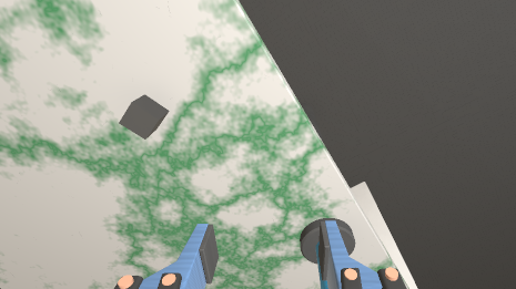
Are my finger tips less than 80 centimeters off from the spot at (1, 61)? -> Yes.
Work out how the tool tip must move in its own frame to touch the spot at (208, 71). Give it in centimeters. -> left 8.1; up 4.2; forward 22.7
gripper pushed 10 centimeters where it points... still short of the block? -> Yes.
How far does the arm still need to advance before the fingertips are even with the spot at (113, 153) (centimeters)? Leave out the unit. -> 22.8
